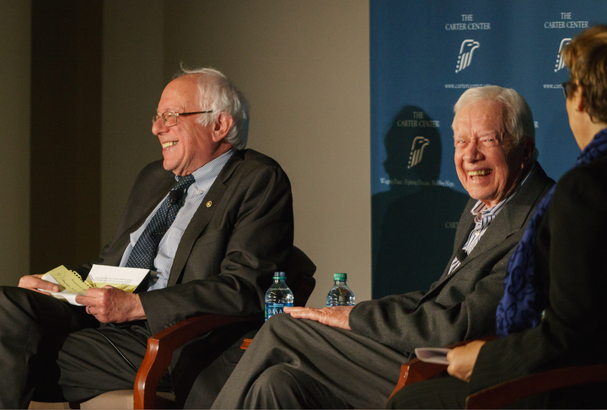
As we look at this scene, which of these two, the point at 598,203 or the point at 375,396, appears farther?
the point at 375,396

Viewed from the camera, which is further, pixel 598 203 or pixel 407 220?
pixel 407 220

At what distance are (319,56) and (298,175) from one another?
77 cm

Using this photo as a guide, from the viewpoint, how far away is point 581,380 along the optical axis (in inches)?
97.1

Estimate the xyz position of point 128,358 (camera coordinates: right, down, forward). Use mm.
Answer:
(-672, 588, 4727)

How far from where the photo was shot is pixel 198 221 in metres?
5.23

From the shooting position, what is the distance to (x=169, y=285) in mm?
5062

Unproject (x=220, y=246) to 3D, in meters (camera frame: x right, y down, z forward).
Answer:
(-0.34, 0.17, 5.02)

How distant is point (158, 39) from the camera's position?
8812 millimetres

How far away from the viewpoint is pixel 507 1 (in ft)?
20.7

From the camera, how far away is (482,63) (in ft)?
20.9

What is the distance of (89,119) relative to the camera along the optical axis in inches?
352

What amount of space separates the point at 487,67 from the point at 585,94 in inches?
147

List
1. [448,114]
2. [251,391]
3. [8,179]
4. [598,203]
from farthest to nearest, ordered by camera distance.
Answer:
1. [8,179]
2. [448,114]
3. [251,391]
4. [598,203]

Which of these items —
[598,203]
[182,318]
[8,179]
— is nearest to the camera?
[598,203]

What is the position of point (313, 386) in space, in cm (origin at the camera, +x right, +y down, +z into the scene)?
(3, 56, 380)

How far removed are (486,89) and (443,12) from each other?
2.15 meters

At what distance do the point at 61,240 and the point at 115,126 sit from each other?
2.99ft

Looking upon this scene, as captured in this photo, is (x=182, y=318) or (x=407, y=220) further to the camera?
(x=407, y=220)

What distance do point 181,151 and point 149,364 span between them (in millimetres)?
1661

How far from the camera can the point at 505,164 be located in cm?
432

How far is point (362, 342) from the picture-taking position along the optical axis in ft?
12.8

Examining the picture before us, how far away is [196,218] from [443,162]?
1.73 m
